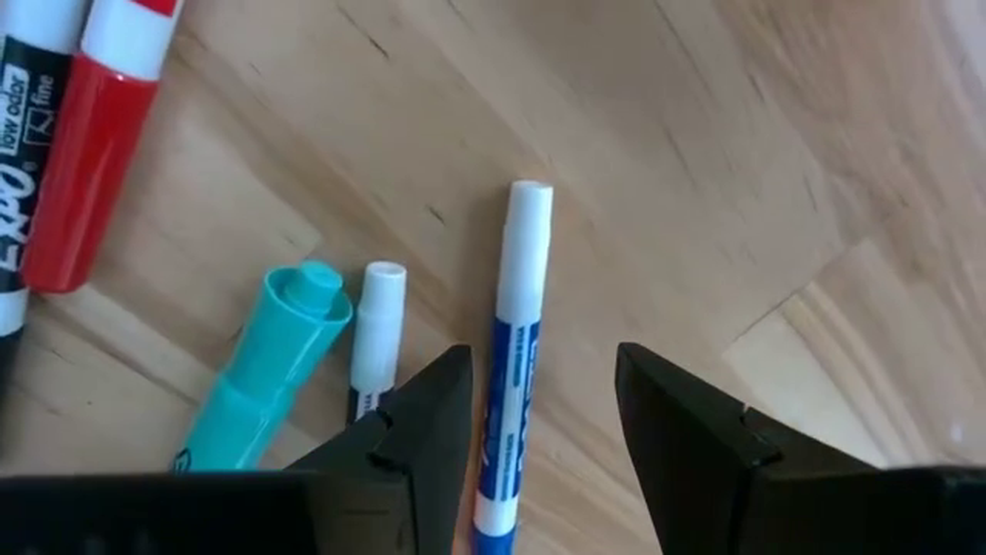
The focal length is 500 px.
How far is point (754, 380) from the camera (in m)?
0.127
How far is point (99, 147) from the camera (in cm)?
8.8
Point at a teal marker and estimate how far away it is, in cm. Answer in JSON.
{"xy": [253, 378], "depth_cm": 10.2}
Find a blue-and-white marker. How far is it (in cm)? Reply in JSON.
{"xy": [513, 370], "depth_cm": 11.1}
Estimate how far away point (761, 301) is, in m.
0.119
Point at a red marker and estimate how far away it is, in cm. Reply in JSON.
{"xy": [90, 139], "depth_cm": 8.7}
